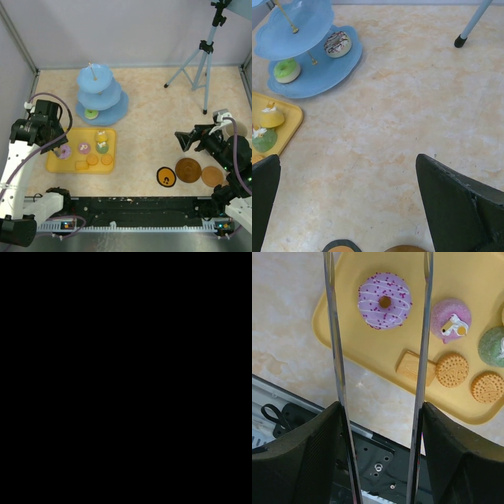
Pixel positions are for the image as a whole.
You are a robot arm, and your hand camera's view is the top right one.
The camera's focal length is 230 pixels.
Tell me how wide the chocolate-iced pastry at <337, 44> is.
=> 0.067 metres, roughly.
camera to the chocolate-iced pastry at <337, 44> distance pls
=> It's roughly 0.545 metres from the lens.
